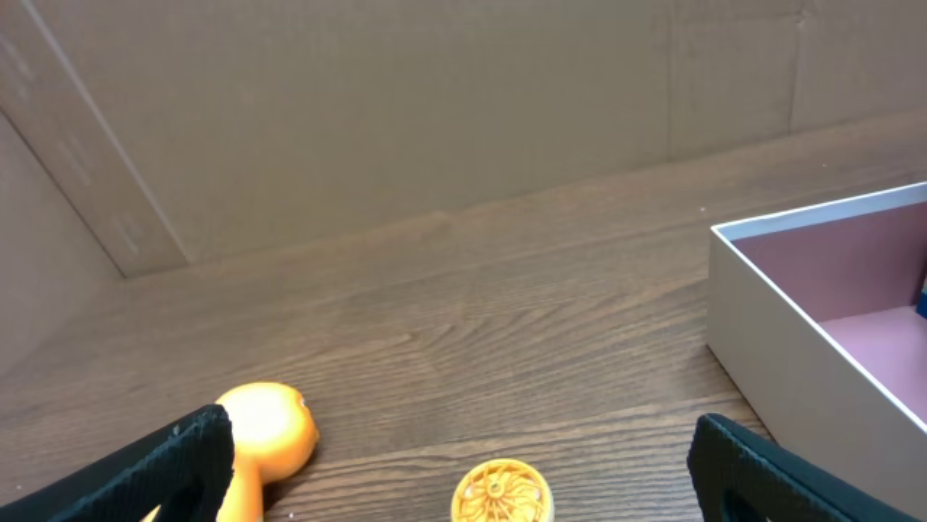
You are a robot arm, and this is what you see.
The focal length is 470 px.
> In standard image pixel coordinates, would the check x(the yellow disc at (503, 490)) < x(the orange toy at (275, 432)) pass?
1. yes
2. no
2
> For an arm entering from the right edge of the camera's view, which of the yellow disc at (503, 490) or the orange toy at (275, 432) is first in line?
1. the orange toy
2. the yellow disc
2
